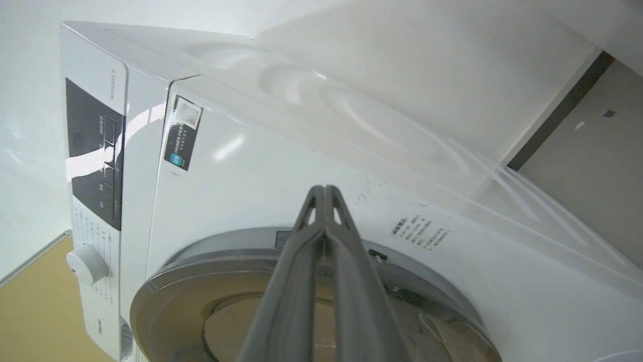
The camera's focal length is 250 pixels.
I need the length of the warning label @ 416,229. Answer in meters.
0.047 meters
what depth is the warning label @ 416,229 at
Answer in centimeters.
22.9 centimeters
